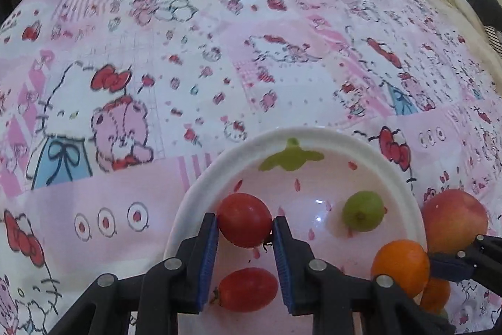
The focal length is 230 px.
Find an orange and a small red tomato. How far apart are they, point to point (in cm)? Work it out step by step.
Orange: at (402, 259), depth ≈ 10.1 cm
Small red tomato: at (245, 219), depth ≈ 11.4 cm
Offset in the image plane ≈ 9.7 cm
Depth offset = 11.4 − 10.1 = 1.3 cm
Straight-line distance = √(offset in the image plane² + depth offset²) = √(9.7² + 1.3²) = 9.8 cm
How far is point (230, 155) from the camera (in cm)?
14.1
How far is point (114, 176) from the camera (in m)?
0.130
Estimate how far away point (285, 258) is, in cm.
8.3
